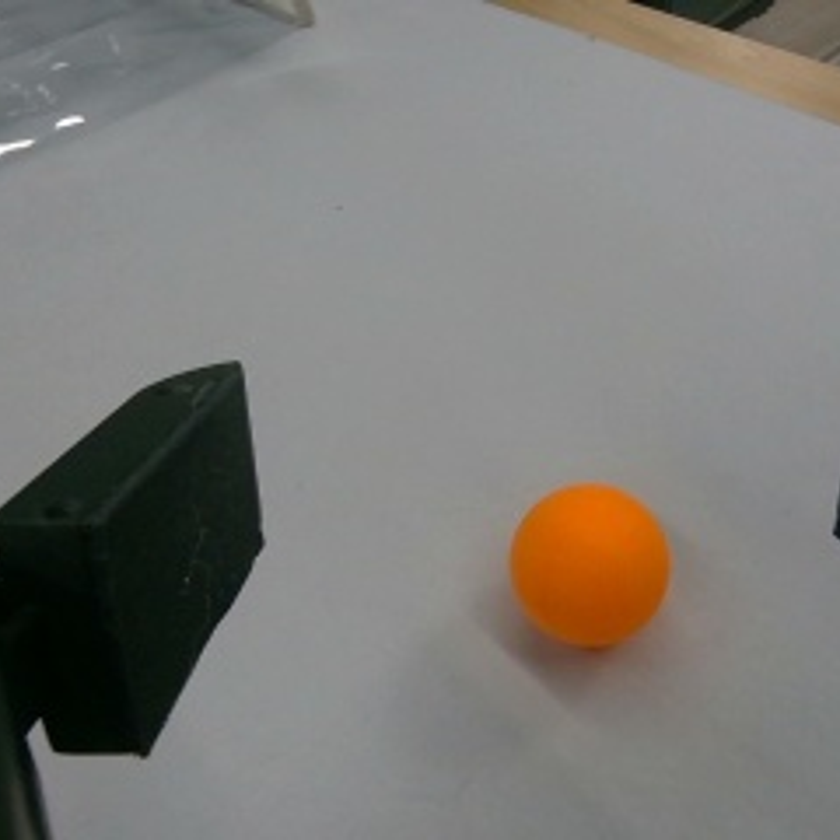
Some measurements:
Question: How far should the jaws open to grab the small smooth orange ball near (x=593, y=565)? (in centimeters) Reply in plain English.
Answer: The estimated width of the small smooth orange ball near (x=593, y=565) is 3.7 centimeters.

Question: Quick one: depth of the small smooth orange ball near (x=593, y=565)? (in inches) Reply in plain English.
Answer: The small smooth orange ball near (x=593, y=565) is at a depth of 7.0 inches.

